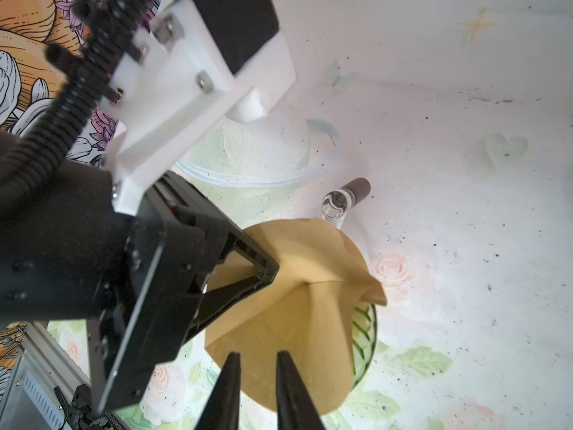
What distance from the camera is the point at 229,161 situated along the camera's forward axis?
1.205 feet

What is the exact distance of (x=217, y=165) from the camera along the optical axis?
37.3 cm

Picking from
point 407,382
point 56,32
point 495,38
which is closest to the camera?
point 407,382

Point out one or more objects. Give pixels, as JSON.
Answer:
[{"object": "tan paper cone filter", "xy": [314, 327]}]

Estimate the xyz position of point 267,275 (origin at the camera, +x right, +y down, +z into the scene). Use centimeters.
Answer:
(-1.3, 3.6, 14.9)

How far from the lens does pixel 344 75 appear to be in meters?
0.337

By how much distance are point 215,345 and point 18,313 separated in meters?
0.098

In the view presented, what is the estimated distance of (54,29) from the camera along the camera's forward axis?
1.242 ft

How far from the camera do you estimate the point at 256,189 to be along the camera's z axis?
1.142 feet

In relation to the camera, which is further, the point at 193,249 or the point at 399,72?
the point at 399,72

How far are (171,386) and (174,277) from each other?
37.8cm

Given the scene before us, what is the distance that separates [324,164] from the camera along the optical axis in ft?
1.069

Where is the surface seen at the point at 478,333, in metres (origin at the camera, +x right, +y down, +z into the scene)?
(0.188, 0.110, 0.258)

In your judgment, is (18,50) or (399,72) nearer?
(399,72)

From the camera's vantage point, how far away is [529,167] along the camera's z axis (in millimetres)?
270

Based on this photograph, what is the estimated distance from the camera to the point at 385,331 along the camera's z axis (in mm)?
278

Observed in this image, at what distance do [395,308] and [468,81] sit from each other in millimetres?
245

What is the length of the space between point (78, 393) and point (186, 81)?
563mm
